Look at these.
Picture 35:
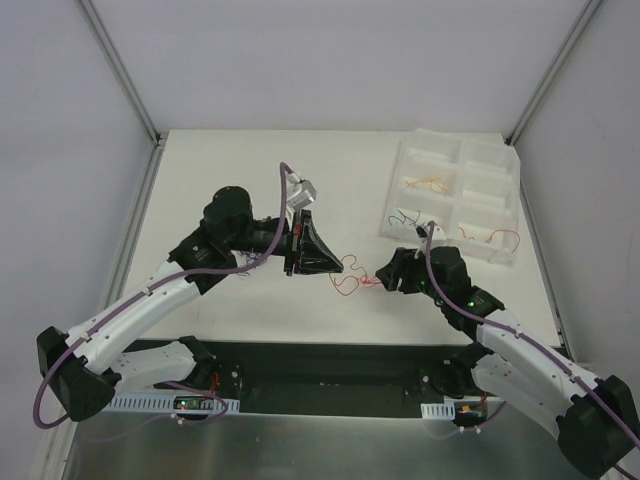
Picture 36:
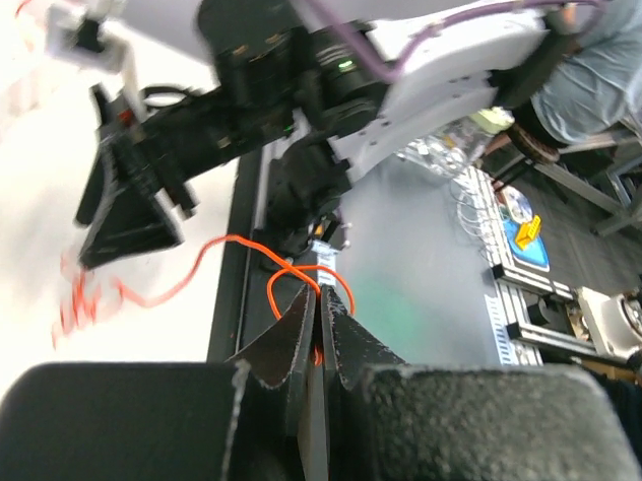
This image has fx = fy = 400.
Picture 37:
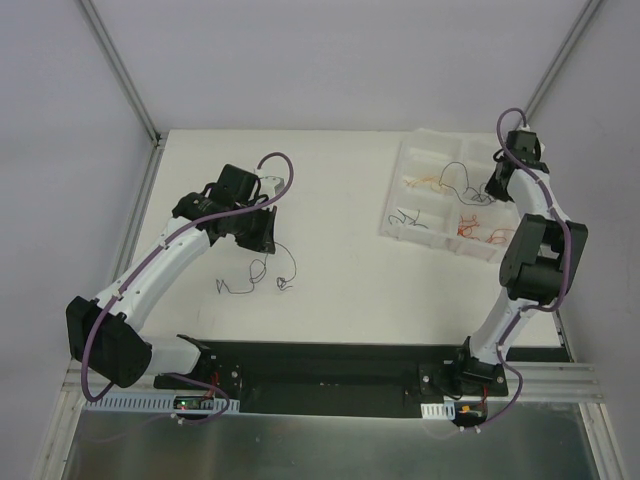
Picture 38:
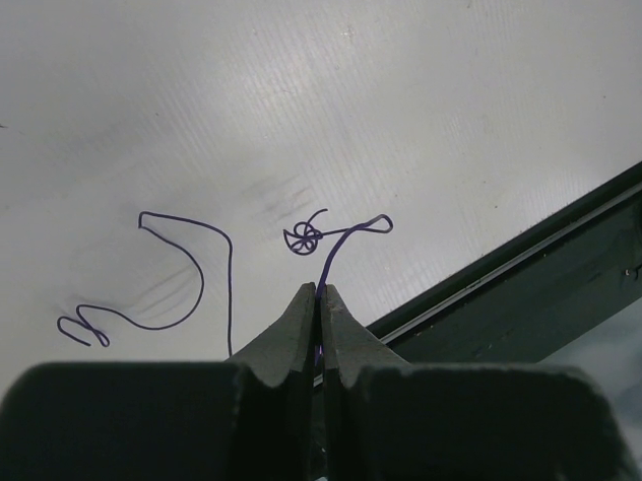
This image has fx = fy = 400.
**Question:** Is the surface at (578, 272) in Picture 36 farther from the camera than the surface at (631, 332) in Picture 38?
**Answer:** yes

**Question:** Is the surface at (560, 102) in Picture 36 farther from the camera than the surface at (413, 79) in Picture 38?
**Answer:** yes

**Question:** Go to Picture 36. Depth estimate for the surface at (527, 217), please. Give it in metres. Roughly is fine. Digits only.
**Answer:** 2.6

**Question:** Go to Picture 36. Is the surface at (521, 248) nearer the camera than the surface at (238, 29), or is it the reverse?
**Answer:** surface at (238, 29)

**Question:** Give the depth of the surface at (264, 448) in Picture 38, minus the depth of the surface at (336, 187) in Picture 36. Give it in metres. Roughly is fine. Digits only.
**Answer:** -0.4

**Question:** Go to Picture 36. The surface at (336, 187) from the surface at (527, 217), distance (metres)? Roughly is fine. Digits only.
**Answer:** 2.5

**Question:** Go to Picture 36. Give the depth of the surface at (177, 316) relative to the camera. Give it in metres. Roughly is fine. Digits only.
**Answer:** 0.4

